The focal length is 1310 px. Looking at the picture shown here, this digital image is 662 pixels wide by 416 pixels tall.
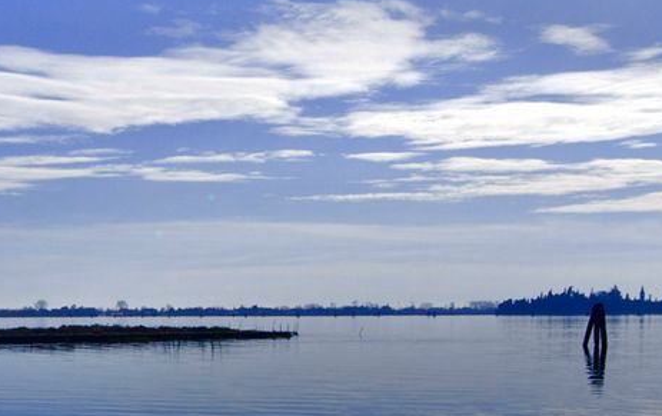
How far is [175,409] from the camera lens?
137 ft

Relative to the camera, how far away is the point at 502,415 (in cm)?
4079

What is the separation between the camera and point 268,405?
43864 millimetres

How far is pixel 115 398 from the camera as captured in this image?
152 feet

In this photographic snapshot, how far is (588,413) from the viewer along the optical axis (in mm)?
42077

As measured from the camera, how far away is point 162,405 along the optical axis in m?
43.4
